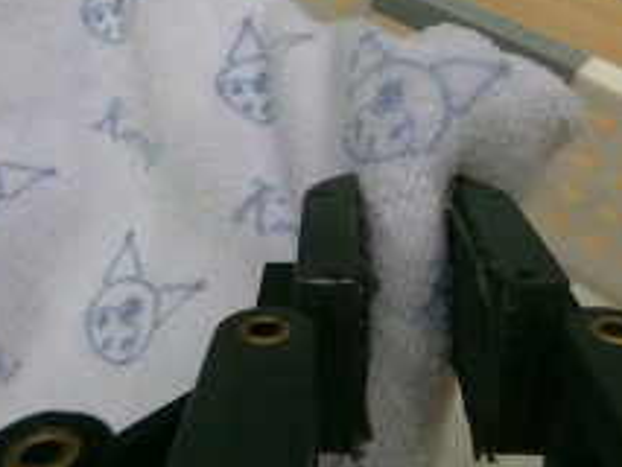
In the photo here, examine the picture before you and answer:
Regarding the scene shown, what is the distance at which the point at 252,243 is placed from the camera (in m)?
0.116

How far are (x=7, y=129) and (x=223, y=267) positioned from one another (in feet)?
0.201

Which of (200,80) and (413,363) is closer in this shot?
(413,363)

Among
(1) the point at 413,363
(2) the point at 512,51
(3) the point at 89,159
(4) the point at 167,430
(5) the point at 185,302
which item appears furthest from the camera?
(2) the point at 512,51

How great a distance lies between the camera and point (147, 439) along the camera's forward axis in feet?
0.214

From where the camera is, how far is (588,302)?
22.7 cm

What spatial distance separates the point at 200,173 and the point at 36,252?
36mm

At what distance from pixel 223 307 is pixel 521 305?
5.8cm

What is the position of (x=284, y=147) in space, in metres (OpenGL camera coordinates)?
(-0.005, 0.016, -0.120)

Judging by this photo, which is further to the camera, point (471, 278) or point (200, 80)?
point (200, 80)

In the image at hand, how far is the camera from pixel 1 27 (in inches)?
5.91

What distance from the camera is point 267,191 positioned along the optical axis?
0.389 feet

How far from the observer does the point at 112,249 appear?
130 mm

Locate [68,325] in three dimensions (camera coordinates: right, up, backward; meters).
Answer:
(-0.045, -0.017, -0.123)

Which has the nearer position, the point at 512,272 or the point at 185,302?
the point at 512,272

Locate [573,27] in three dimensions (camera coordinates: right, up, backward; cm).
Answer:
(14.1, 11.0, -32.4)

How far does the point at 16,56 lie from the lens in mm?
149

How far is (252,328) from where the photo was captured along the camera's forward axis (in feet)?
0.232

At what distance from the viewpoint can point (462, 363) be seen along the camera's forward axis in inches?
3.39

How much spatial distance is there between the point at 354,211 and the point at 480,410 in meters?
0.031

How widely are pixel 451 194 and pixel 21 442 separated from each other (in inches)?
2.49

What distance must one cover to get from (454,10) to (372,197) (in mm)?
138

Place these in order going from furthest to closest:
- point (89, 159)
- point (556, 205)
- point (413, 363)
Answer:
point (556, 205) → point (89, 159) → point (413, 363)
